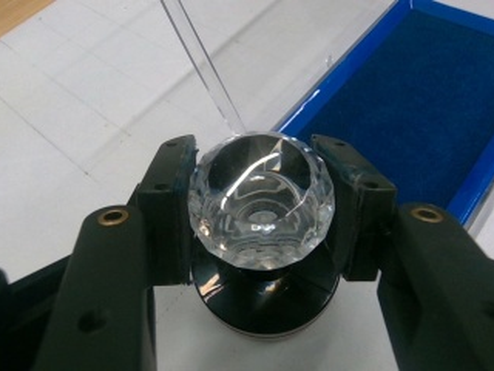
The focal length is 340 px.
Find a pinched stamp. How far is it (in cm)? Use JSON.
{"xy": [261, 203], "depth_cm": 9.4}
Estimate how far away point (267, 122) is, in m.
0.175
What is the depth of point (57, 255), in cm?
15.2
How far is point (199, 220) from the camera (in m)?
0.092
